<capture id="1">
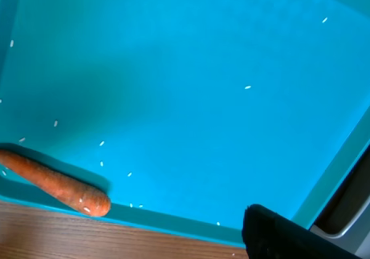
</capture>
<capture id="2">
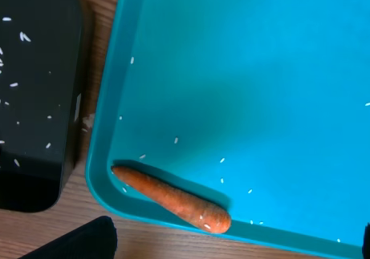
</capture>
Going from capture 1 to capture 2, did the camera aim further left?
yes

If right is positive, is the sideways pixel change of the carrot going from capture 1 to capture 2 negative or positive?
positive

